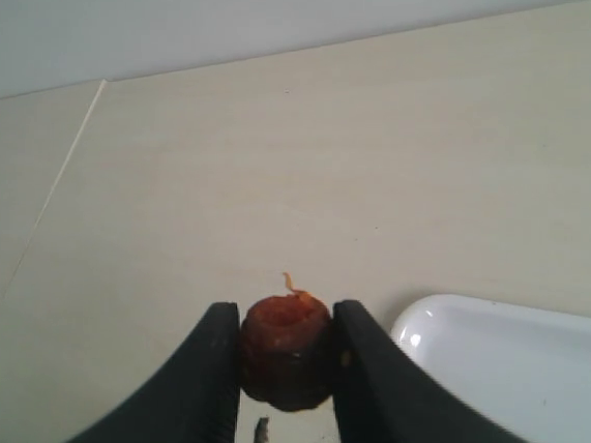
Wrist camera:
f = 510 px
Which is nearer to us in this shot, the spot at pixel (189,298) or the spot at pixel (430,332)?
spot at pixel (430,332)

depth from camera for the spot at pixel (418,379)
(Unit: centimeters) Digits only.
8.5

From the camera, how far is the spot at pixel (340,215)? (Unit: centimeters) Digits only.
36.2

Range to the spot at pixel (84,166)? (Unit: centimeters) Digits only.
59.8

